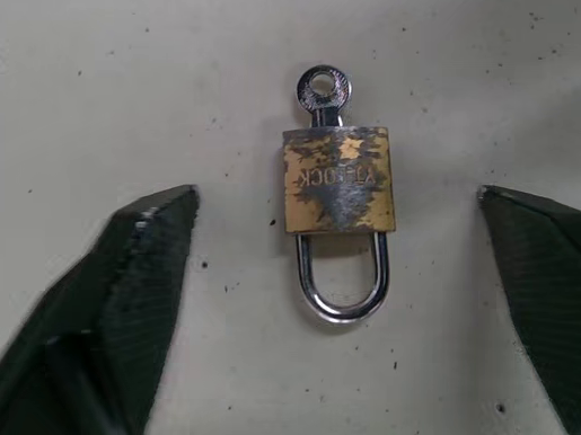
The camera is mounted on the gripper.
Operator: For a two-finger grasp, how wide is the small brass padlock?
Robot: 2.3 cm
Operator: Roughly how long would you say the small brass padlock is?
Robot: 5.8 cm
